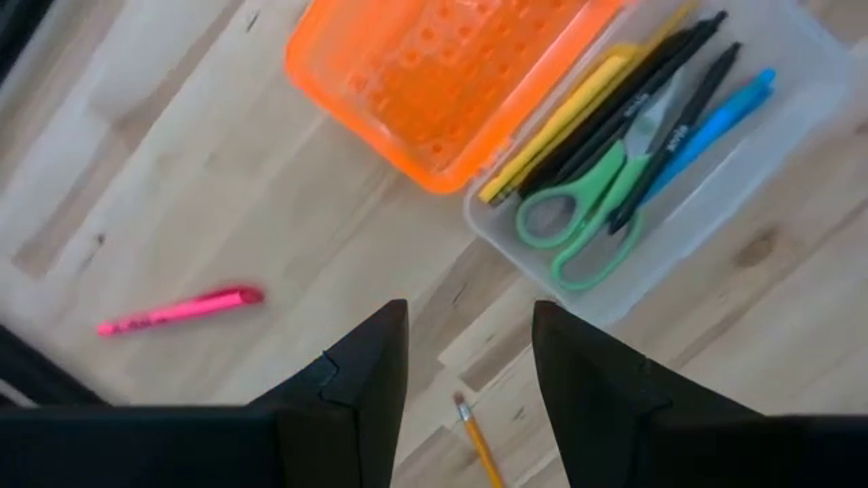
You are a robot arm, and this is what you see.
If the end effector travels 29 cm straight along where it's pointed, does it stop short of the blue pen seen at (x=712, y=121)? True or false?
False
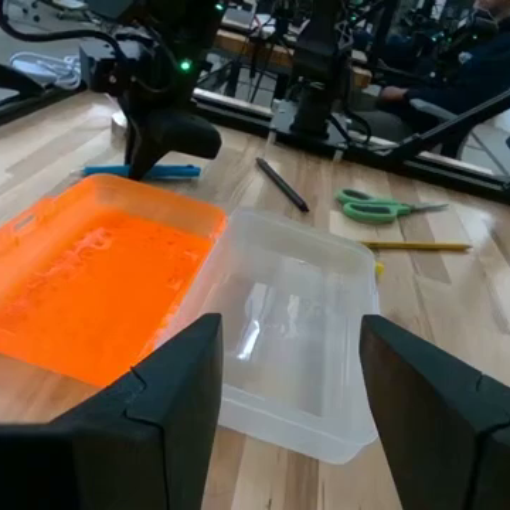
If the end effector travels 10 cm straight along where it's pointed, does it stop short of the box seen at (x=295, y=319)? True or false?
True
